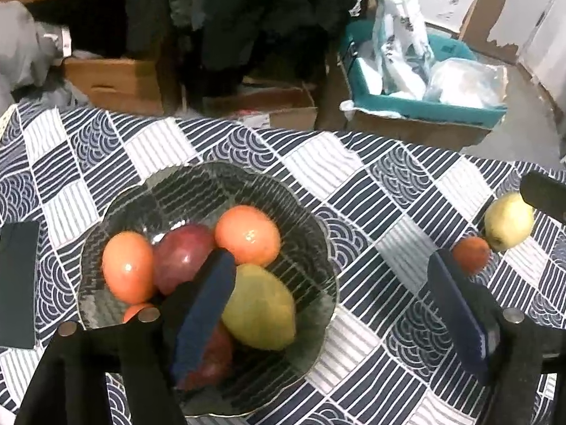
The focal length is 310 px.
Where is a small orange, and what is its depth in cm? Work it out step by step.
Location: (246, 233)
Endpoints: (224, 213), (273, 260)
Size in pixels = √((273 − 224)² + (260 − 213)²) = 68 px
True size ≈ 6.1 cm
Distance = focal length × true size / size in pixels = 310 × 6.1 / 68 = 27.8 cm
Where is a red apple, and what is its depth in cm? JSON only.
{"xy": [186, 246], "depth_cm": 23.0}
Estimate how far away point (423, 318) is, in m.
0.289
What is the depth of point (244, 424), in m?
0.190
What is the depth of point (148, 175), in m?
0.322
